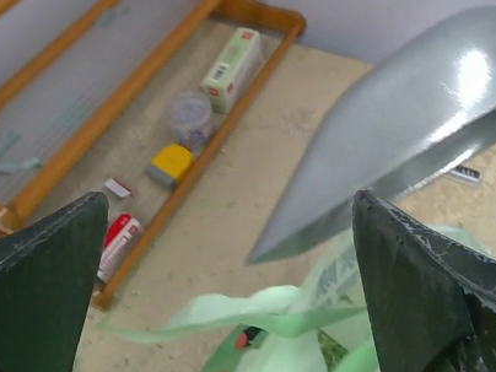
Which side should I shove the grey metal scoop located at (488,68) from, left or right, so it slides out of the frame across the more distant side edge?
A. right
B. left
A
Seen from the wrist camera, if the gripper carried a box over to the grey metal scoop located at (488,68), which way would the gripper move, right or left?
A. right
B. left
A
